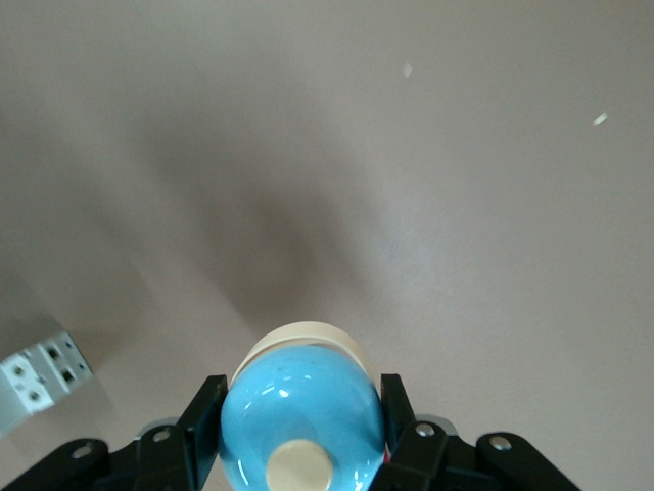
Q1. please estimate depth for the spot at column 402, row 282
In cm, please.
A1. It's about 26.2 centimetres away.

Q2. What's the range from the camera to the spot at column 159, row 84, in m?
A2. Roughly 0.251 metres from the viewpoint.

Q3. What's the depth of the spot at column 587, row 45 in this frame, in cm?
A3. About 24.4 centimetres.

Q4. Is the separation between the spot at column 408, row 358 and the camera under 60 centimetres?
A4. yes

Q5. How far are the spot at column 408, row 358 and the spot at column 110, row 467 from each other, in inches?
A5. Roughly 7.8 inches in a straight line.

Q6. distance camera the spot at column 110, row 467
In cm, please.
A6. The camera is 10.5 centimetres from the spot at column 110, row 467.

